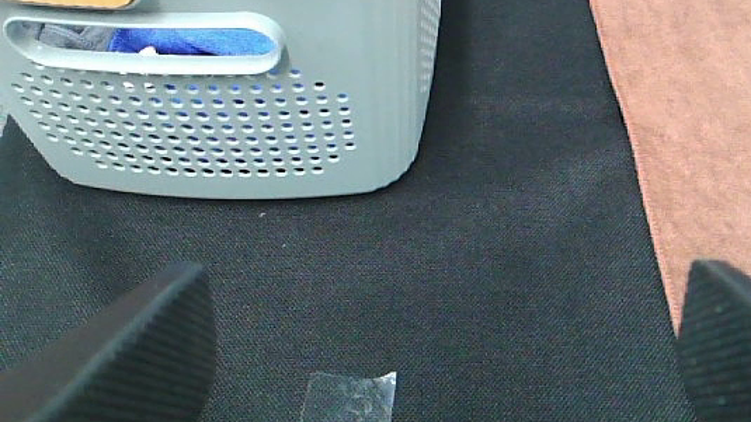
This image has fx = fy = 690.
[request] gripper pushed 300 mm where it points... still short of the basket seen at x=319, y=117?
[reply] No
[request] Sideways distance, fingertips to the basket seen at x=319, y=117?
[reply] The arm's lateral step to align the jaws with the basket seen at x=319, y=117 is 63 mm left.
